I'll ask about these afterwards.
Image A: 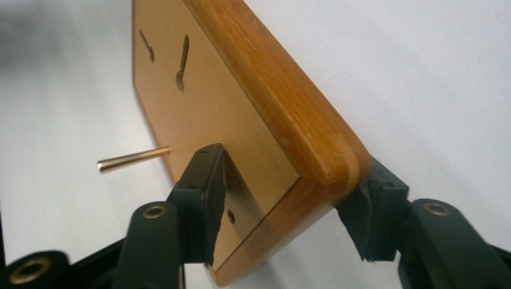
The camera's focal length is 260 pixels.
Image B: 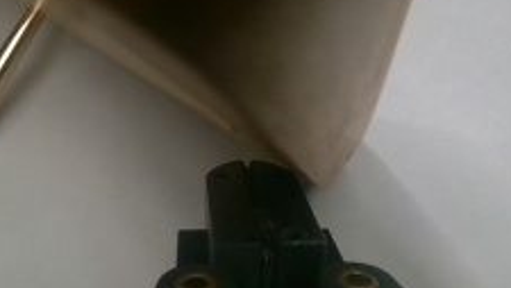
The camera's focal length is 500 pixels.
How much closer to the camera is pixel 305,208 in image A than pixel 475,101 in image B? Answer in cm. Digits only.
8.4
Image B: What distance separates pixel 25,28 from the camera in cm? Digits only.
14.8
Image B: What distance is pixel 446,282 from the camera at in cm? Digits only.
12.5
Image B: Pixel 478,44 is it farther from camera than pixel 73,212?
yes
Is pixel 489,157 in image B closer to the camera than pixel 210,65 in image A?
no
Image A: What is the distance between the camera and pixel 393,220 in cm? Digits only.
6.9
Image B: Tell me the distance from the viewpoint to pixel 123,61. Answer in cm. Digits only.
14.3
